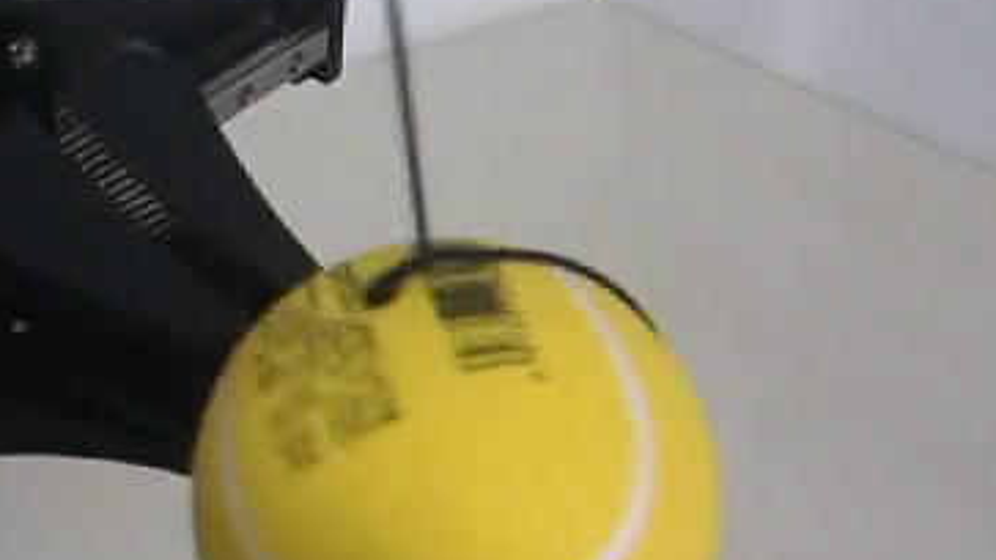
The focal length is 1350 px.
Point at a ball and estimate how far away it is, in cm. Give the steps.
Pixel: (456, 495)
Opposite edges: (193, 498), (717, 498)
Size in the image = 717 − 193 = 524 px
True size ≈ 5.1 cm
Distance from the camera = focal length × true size / size in the image = 1350 × 5.1 / 524 = 13.1 cm
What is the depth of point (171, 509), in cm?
53.5
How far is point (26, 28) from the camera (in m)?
0.20
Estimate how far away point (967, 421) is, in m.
0.54
